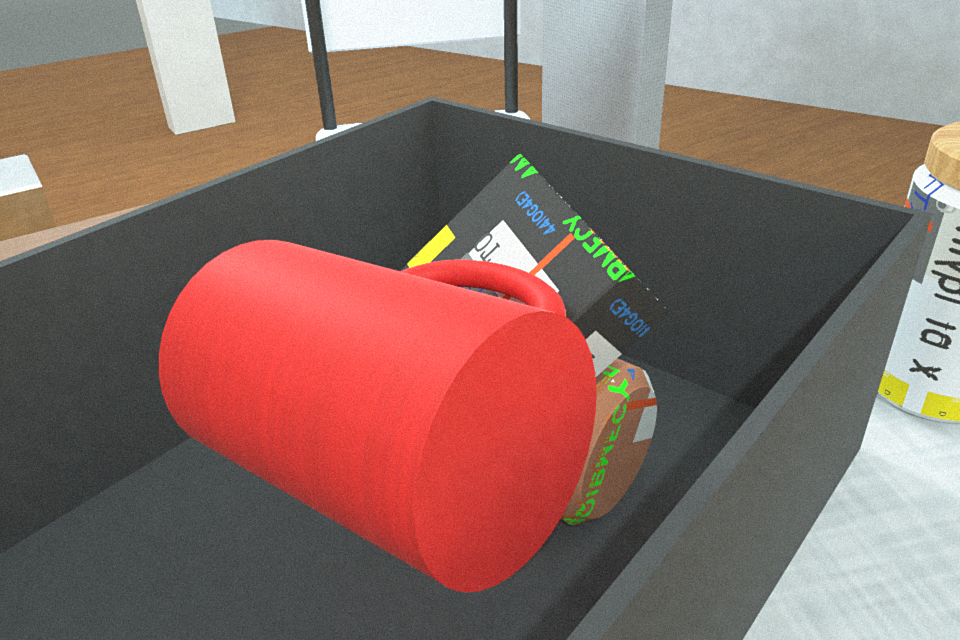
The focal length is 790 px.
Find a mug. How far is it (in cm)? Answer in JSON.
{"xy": [390, 398], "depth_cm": 18.0}
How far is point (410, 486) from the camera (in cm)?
17.3
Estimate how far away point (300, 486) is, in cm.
20.6
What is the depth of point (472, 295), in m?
0.20
